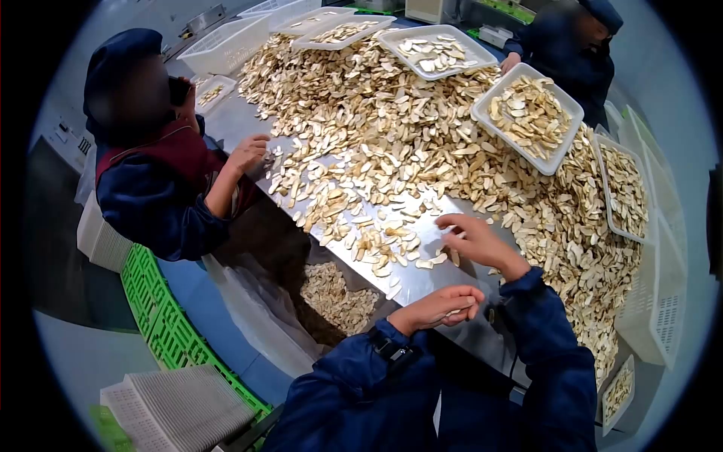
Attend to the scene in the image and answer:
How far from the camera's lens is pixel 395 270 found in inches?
17.87

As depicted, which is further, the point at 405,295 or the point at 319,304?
the point at 319,304

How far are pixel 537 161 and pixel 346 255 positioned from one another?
420mm

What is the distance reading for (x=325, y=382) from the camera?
314 mm

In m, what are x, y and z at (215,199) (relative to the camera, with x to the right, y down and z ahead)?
(-0.351, -0.053, 0.421)

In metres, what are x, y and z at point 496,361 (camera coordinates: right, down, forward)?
(0.255, 0.288, 0.365)

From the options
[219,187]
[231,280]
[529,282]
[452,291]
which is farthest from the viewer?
[231,280]

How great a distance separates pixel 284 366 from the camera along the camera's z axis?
0.537 metres

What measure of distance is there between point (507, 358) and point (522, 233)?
0.285 meters

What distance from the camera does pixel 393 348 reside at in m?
0.375

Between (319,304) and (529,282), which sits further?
(319,304)

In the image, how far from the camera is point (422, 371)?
407mm

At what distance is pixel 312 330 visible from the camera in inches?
37.03

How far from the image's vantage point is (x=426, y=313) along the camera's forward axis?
0.351 meters

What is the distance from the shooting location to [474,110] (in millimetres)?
385

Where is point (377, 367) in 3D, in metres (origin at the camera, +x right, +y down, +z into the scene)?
(0.006, 0.259, 0.357)

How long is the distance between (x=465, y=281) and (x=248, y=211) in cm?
60.7

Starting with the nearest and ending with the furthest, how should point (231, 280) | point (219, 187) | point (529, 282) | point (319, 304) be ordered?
point (529, 282) < point (219, 187) < point (231, 280) < point (319, 304)

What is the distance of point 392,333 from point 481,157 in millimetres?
406

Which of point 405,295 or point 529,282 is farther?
point 405,295

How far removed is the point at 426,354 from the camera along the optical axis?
43.5 cm

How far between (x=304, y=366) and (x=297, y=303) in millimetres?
518

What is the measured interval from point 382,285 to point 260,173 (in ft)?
1.349
